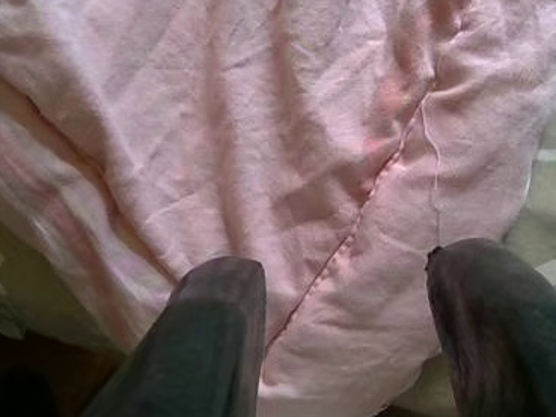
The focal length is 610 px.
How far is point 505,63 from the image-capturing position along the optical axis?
0.182 m

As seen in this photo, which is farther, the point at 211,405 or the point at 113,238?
the point at 113,238

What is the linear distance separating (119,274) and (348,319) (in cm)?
7.7

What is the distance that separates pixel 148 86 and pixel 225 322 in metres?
0.139

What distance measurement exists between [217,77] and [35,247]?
0.086m

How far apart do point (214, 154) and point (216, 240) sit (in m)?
0.029

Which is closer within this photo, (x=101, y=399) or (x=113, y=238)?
(x=101, y=399)

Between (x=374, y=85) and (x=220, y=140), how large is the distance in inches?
2.11

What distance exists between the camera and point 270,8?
198mm

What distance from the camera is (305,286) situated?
20.1 cm

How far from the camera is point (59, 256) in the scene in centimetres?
21.0

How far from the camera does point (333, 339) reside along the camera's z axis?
19.8cm

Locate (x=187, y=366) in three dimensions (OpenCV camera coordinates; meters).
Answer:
(-0.010, 0.017, 0.064)

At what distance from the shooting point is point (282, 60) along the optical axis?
0.197 metres

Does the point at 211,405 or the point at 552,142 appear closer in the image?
the point at 211,405

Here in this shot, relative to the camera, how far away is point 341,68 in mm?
195

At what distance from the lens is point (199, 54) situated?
20.1 centimetres

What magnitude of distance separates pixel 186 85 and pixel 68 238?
0.064 metres

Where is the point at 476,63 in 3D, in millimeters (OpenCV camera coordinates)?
(62, -45, 184)

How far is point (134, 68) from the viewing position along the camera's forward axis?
196mm

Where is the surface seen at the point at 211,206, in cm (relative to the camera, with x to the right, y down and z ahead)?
(-2.2, 0.0, 20.4)
